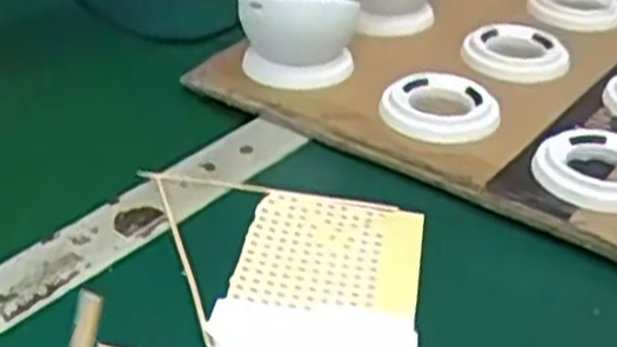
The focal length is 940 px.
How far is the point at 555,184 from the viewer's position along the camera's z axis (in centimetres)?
52.0

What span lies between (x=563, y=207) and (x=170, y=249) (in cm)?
21.3

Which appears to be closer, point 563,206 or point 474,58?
point 563,206

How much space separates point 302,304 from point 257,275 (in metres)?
0.030

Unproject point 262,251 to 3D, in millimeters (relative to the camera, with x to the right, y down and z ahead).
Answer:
(-24, 40, 485)

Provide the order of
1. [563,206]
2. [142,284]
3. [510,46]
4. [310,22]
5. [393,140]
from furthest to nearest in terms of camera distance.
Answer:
1. [510,46]
2. [310,22]
3. [393,140]
4. [563,206]
5. [142,284]

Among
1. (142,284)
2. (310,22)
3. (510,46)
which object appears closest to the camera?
(142,284)

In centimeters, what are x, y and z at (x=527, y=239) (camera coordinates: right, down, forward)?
(11.9, 3.6, 51.1)

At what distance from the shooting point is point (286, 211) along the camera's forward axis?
1.687ft

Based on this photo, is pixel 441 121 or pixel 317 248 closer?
pixel 317 248

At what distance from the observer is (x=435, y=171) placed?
21.49 inches

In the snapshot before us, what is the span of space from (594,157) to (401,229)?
0.140m

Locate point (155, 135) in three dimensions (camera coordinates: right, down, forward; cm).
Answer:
(-11.7, -2.9, 71.4)

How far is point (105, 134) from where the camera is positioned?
0.761 m

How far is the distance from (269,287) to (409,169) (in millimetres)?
135

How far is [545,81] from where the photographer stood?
26.56 inches

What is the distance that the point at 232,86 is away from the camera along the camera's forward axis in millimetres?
623

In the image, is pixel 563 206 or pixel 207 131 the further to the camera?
pixel 207 131

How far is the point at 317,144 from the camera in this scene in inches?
23.35

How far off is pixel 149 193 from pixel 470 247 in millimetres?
181

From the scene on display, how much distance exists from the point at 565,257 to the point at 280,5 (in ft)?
0.807

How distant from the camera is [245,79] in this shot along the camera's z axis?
634 millimetres

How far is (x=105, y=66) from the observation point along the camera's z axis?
724mm
